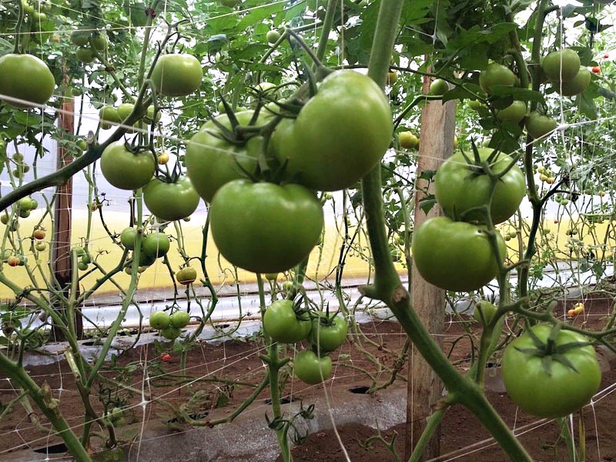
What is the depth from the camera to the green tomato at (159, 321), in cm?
168.1
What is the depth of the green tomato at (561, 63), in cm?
80.7
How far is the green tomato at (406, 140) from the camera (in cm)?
169.1
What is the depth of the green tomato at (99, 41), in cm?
115.8
